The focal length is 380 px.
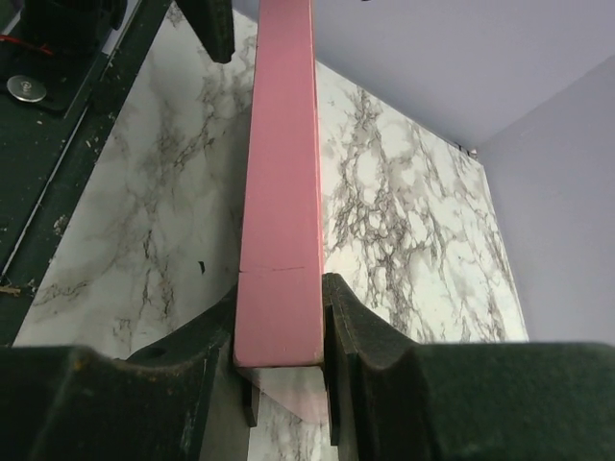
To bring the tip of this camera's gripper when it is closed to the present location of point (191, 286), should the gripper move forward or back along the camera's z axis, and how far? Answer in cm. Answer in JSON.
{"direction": "forward", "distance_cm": 21.8}

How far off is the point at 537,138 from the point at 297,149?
2.745ft

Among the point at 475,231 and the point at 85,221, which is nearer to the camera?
the point at 85,221

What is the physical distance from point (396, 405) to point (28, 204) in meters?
0.380

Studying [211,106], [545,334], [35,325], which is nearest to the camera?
[35,325]

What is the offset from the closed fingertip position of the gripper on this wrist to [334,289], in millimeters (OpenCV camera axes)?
(14, -1, -28)

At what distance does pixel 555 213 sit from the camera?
0.701m

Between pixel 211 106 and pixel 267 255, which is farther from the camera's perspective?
pixel 211 106

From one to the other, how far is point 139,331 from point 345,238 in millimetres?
282

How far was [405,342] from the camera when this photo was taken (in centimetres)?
8.0

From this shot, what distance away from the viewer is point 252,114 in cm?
12.2

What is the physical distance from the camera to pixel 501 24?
0.652 meters

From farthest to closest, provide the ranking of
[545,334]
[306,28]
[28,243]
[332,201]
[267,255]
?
1. [545,334]
2. [332,201]
3. [28,243]
4. [306,28]
5. [267,255]

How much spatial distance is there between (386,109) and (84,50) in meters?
0.514

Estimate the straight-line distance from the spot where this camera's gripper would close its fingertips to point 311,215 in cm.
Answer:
5.1

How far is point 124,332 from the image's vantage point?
1.041 ft

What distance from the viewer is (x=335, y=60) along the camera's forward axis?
2.362 ft

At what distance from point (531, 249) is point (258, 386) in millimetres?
754

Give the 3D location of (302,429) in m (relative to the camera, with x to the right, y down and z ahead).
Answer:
(-0.008, 0.193, 0.367)

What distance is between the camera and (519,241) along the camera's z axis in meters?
0.746

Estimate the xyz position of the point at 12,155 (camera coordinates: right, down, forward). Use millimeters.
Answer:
(-262, -68, 329)

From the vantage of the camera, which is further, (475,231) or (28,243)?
(475,231)

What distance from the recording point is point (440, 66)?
2.380 feet

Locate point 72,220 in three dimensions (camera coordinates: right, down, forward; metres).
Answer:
(-0.211, -0.011, 0.332)

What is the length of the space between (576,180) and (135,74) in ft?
2.440

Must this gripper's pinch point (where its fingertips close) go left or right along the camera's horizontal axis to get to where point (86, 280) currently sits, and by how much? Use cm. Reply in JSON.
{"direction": "left", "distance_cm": 18.5}

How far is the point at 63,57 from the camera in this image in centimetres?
38.8
